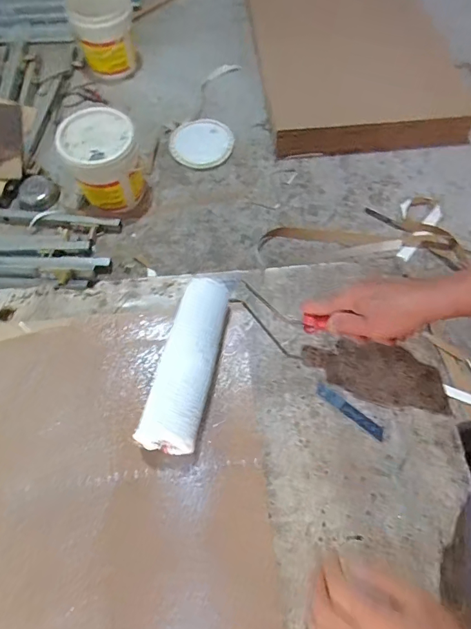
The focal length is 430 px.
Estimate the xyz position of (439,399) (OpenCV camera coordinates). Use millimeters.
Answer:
(266, 111, 558)

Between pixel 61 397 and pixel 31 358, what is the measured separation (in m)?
0.070

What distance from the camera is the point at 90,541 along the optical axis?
0.480m

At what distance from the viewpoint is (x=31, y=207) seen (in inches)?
69.25

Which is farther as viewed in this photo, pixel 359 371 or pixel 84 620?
pixel 359 371

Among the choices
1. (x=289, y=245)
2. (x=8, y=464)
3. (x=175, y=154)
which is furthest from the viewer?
(x=175, y=154)

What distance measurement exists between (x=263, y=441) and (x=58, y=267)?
4.229 ft

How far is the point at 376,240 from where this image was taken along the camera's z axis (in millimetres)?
1690

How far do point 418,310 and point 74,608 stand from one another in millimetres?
480

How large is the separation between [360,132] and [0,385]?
1.744 meters

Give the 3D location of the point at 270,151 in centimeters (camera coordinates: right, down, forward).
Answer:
(15.6, -72.2, 189.3)

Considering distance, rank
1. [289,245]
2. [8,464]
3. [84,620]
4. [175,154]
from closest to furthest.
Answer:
[84,620] < [8,464] < [289,245] < [175,154]

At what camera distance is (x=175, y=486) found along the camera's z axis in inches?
19.82

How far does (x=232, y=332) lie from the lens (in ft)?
1.947

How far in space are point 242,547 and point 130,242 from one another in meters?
1.402

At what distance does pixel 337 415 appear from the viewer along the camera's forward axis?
550mm

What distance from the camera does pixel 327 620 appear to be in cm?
39.1

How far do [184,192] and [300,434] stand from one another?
4.810 ft

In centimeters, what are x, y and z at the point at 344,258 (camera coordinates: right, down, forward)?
(43.2, -22.0, 168.7)

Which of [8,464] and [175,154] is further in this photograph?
[175,154]

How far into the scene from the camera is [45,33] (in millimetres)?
2339

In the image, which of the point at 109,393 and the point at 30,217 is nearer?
the point at 109,393

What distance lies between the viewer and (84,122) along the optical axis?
1596 mm
